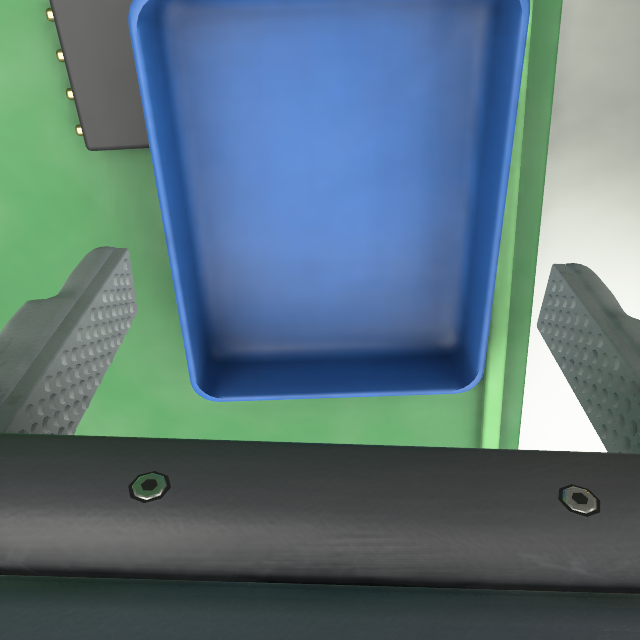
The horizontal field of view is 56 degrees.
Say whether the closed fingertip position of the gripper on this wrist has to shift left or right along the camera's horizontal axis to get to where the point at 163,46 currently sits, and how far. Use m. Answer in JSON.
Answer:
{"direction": "left", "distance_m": 0.054}

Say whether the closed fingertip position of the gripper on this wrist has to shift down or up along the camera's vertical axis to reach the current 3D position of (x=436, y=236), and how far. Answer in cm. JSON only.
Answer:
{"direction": "up", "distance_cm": 2.3}

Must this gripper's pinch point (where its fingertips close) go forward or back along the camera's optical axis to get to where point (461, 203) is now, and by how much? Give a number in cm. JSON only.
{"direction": "forward", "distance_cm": 5.6}

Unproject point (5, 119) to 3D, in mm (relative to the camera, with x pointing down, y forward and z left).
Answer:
(-70, 210, 109)

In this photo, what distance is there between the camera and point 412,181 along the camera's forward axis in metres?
0.215

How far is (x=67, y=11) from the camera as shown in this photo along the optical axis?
7.27 inches

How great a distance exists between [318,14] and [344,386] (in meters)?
0.129

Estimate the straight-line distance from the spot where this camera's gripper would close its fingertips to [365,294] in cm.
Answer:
7.5

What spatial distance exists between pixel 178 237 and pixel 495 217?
10.5cm

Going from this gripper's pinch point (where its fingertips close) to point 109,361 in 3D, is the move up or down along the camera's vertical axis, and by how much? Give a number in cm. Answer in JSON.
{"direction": "down", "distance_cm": 1.9}

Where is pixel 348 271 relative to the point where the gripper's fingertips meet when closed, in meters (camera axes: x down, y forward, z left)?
(-0.010, 0.069, -0.006)

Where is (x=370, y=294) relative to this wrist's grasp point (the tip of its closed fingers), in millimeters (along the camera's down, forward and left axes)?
(-1, 74, -15)

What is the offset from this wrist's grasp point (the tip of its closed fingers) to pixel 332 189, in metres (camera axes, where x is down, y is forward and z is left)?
(-0.038, 0.053, 0.001)

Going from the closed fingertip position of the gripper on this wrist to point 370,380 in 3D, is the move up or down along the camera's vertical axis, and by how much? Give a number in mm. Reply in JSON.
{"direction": "down", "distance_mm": 32}

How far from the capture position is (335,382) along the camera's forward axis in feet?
0.769

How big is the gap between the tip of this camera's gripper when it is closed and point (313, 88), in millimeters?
77

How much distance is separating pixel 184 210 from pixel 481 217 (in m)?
0.104

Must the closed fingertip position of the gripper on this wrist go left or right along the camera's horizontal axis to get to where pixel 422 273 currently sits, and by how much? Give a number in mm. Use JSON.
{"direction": "right", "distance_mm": 34}

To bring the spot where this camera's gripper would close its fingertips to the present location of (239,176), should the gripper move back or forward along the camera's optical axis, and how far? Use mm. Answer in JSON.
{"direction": "forward", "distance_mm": 50}

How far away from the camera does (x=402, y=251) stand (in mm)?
229
